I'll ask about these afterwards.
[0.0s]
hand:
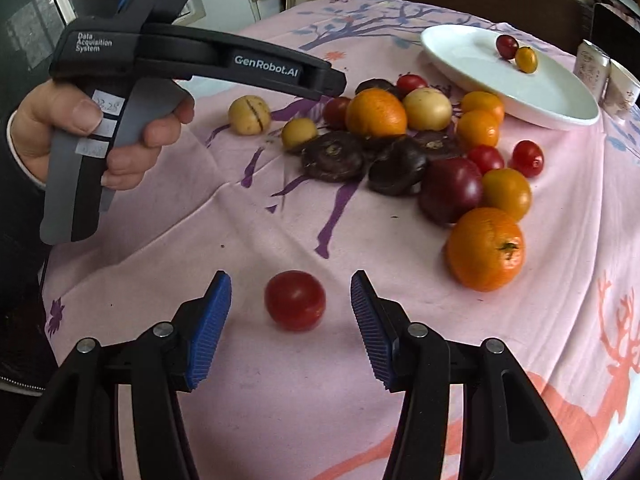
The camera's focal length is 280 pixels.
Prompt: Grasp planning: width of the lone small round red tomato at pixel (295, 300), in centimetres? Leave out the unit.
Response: 2.9

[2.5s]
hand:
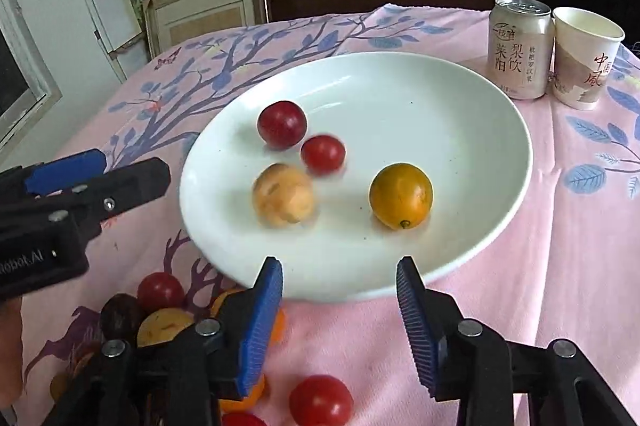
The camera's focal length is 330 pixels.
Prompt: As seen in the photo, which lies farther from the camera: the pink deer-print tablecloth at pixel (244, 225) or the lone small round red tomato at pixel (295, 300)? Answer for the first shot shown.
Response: pink deer-print tablecloth

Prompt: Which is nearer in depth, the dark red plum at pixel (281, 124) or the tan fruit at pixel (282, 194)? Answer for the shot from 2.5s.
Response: tan fruit

